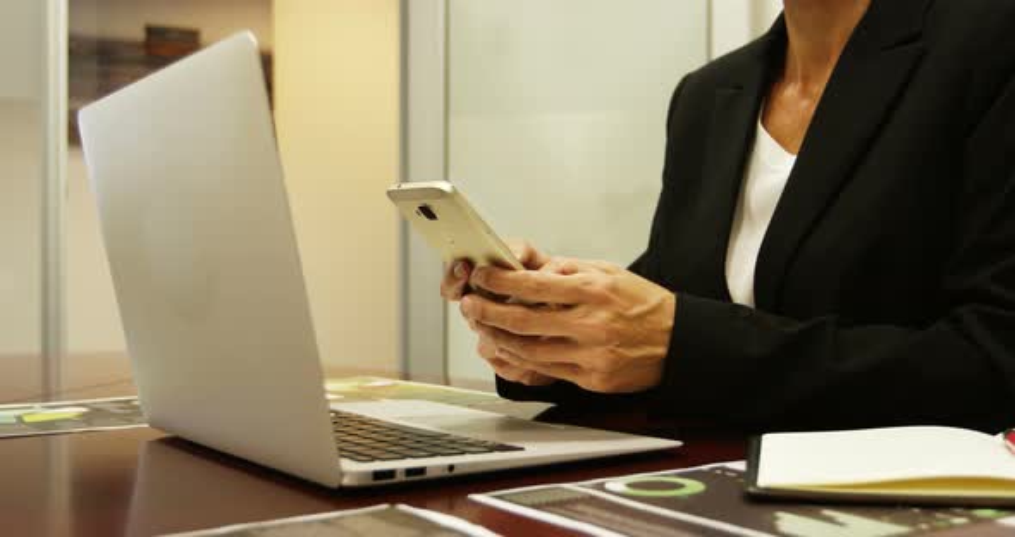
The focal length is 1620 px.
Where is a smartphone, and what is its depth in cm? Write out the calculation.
Location: (451, 224)
Edges: (396, 185), (522, 269)
Apparent span = sqrt((522 - 396)**2 + (269 - 185)**2) = 151 px
Physical span ~ 11.0 cm
Depth = focal length * physical span / apparent span = 1620 * 11.0 / 151 = 118.0 cm
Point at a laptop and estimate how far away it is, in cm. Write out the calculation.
Location: (255, 296)
Edges: (90, 105), (420, 477)
Apparent span = sqrt((420 - 90)**2 + (477 - 105)**2) = 497 px
Physical span ~ 33.3 cm
Depth = focal length * physical span / apparent span = 1620 * 33.3 / 497 = 108.5 cm
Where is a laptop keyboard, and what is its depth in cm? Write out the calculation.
Location: (399, 441)
Edges: (336, 434), (522, 450)
Apparent span = sqrt((522 - 336)**2 + (450 - 434)**2) = 187 px
Physical span ~ 13.0 cm
Depth = focal length * physical span / apparent span = 1620 * 13.0 / 187 = 112.6 cm
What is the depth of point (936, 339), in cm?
126.8
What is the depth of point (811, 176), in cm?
149.1
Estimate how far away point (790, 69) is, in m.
1.756
